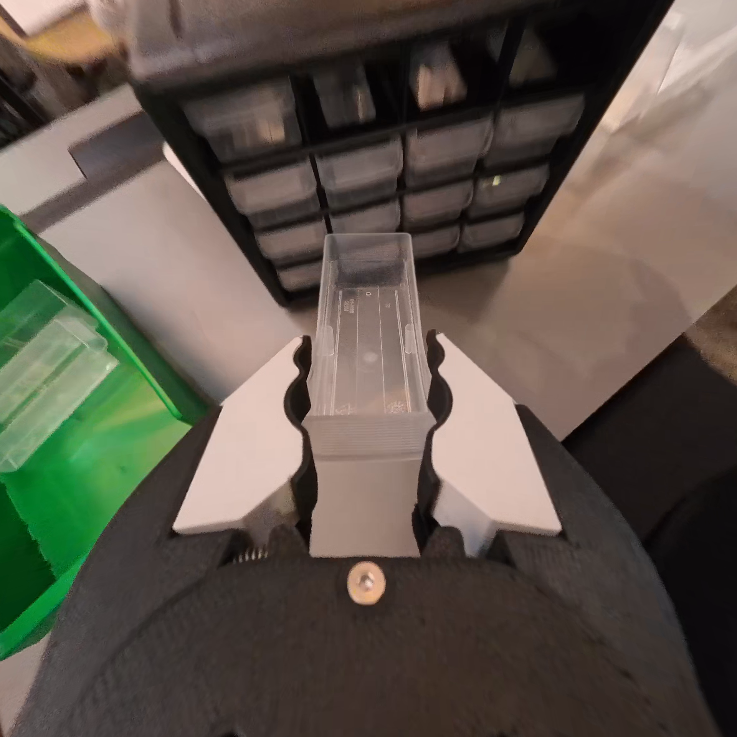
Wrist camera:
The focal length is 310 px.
How far off is pixel (235, 230) from whoever took this picture in centimeters? Reply in plain English.
=> Looks like 22.5 centimetres.
Give me the depth of pixel (281, 217). [centimeters] Reply in plain English.
=> Around 22.9 centimetres.
How far is pixel (152, 96) from me, looking through this camera in centimeters? Reply in plain English.
=> 14.5 centimetres or so.
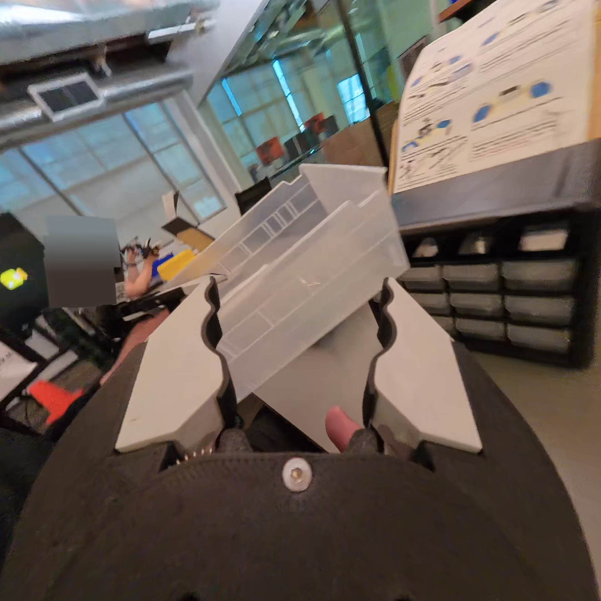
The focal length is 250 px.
How far off is pixel (74, 124) from whoever took this picture in centimeters? Reply in plain English.
=> Looks like 383.1 centimetres.
Give me the depth of pixel (11, 228). [centimeters] Reply in plain English.
=> Around 256.3 centimetres.
How far is pixel (186, 23) from me, looking through this camera in centimeters? Reply in plain English.
=> 308.2 centimetres or so.
